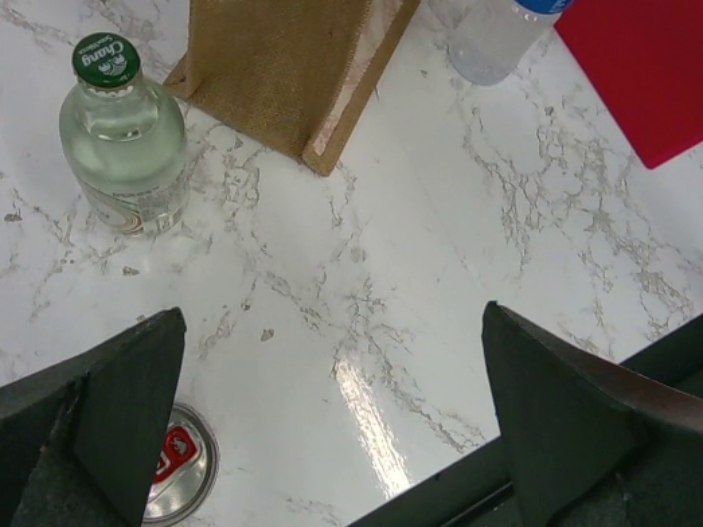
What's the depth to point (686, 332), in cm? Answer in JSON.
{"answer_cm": 47.8}

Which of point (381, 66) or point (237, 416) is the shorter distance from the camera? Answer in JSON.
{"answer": "point (237, 416)"}

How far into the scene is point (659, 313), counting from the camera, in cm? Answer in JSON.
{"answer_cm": 47.2}

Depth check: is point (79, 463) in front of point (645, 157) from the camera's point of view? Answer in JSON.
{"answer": true}

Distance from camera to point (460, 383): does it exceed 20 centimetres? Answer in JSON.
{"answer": true}

